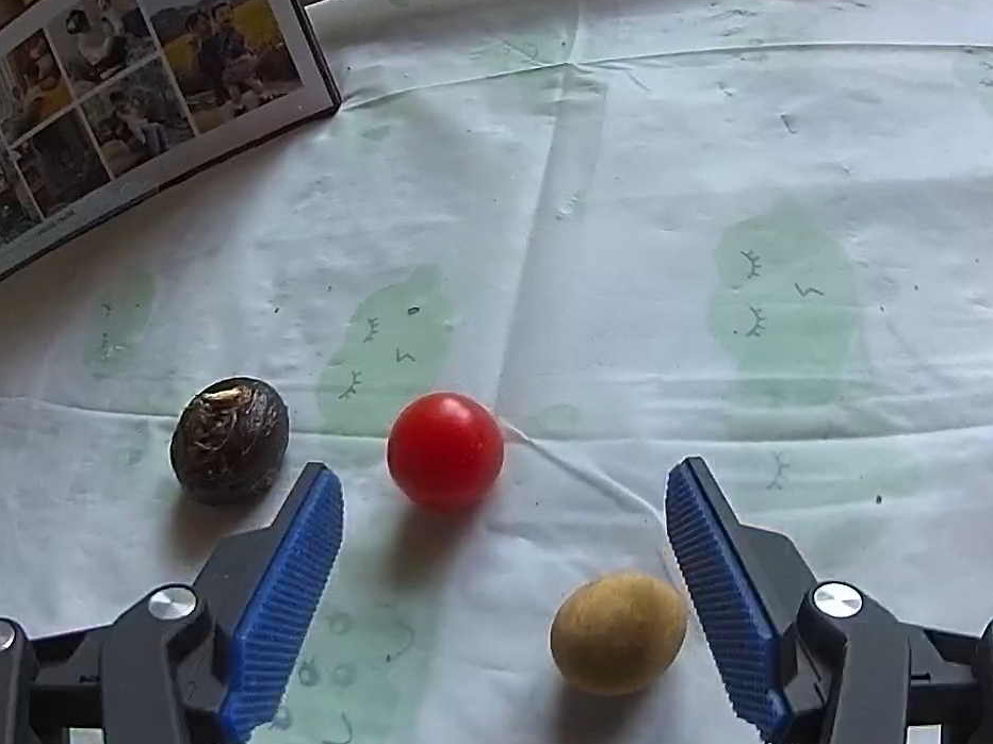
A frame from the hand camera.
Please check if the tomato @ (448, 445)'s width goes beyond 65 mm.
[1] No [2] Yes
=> 1
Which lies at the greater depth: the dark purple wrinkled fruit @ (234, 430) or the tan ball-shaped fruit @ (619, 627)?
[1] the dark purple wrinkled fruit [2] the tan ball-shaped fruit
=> 1
